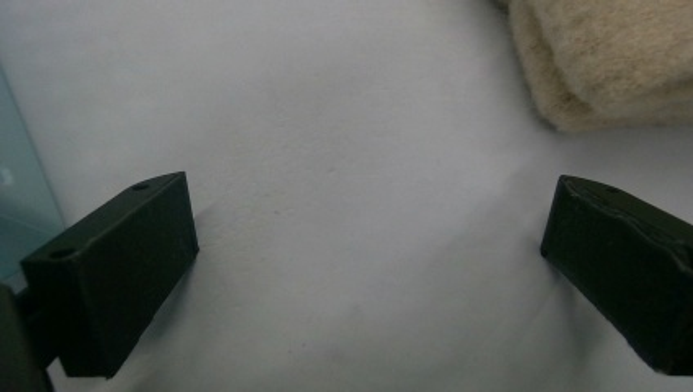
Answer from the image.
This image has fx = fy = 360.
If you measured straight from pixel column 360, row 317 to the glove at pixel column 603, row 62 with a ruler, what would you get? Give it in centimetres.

9

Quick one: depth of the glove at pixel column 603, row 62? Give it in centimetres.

9

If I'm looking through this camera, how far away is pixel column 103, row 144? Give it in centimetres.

11

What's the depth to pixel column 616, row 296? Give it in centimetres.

7

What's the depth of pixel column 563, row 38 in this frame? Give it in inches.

4

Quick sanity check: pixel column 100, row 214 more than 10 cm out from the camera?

No.

